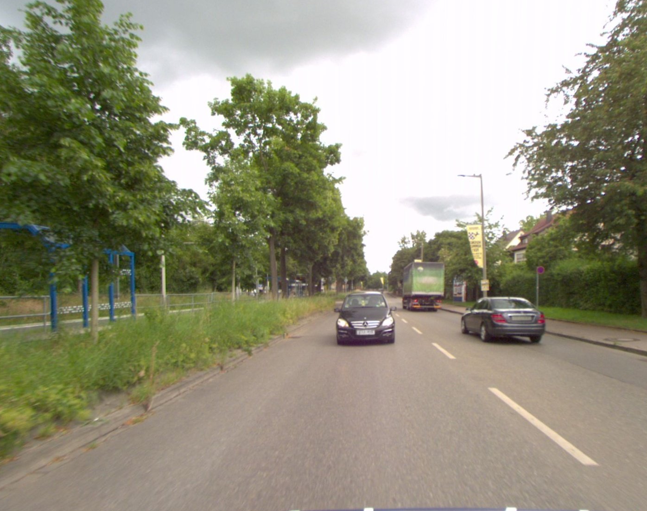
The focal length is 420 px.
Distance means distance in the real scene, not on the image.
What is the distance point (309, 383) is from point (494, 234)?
3510cm

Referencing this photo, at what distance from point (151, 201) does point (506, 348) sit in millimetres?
9818

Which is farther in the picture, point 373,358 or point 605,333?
point 605,333

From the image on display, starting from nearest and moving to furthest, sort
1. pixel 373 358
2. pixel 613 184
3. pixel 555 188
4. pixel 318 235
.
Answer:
pixel 373 358, pixel 613 184, pixel 555 188, pixel 318 235

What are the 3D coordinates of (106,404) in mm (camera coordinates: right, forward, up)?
(-2869, 5865, -2018)

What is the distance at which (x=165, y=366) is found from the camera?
724cm

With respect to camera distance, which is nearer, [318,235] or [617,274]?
[617,274]

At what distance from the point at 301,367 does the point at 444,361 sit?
3325 mm

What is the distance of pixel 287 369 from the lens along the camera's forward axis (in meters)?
9.35

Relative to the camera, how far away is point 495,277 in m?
41.5

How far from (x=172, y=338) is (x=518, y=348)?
9.15 meters

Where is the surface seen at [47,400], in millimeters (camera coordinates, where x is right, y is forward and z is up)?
(-3175, 5162, -1703)

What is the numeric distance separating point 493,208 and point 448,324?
24.3 meters

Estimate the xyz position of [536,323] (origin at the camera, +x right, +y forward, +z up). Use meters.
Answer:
(5.70, 10.53, -1.80)

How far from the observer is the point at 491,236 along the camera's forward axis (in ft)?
131

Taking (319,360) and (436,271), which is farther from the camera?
(436,271)

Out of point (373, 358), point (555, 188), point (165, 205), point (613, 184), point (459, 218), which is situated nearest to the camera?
point (165, 205)

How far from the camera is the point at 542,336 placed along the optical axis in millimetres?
10368

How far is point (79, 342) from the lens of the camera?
8.46m

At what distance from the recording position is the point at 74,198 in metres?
8.09

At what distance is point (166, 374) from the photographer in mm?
6803

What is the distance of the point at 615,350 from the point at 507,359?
12.8 ft

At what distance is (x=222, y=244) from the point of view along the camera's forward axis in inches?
624
